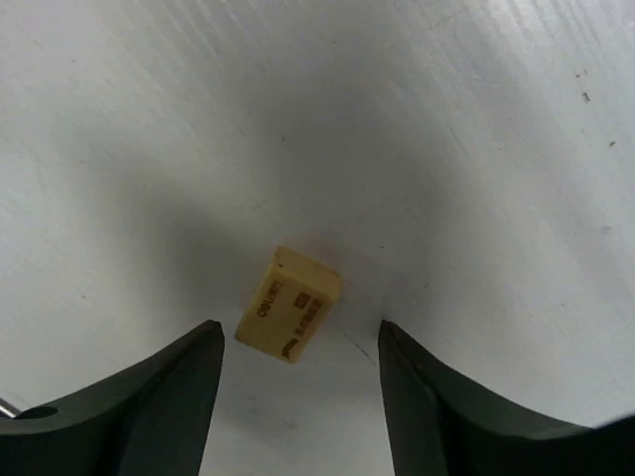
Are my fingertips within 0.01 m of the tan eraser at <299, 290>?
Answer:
no
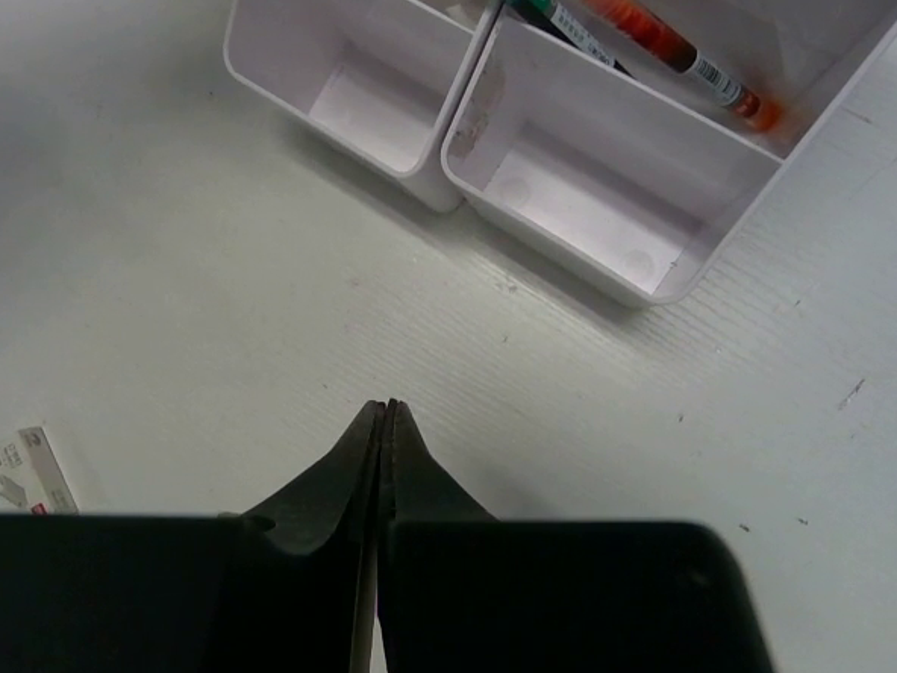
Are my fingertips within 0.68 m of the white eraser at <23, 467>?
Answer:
yes
